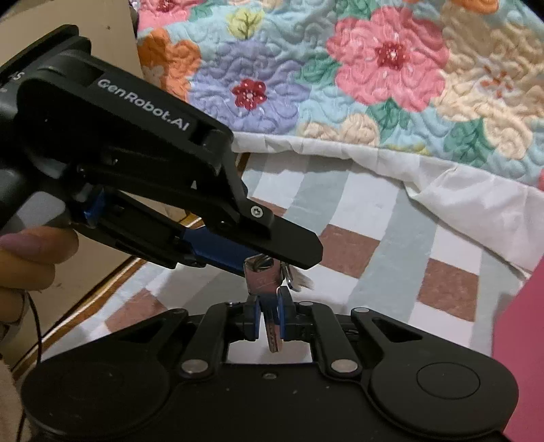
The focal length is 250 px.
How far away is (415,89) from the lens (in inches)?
8.84

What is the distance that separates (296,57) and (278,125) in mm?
100

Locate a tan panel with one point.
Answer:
(68, 258)

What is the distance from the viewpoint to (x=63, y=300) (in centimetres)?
24.5

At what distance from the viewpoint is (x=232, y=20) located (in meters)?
0.251

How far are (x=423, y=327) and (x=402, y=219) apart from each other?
14.5 cm

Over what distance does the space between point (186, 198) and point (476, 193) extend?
291mm

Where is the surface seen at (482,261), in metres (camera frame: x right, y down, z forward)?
(0.254, 0.031, 0.220)

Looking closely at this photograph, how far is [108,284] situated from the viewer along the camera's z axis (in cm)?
28.8

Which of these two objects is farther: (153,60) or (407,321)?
(153,60)

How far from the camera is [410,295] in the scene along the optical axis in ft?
0.710

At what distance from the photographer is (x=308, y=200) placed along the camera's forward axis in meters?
0.346

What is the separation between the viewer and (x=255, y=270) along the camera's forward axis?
0.120 metres

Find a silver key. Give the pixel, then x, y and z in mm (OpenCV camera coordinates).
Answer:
(264, 282), at (-2, 23, 120)

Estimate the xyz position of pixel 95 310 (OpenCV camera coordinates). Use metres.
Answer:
(-0.219, 0.095, 0.253)

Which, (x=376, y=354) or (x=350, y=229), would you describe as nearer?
(x=376, y=354)

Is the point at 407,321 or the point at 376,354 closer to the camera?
the point at 376,354

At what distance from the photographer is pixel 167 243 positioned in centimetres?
13.1

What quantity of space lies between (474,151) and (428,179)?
7.0 centimetres
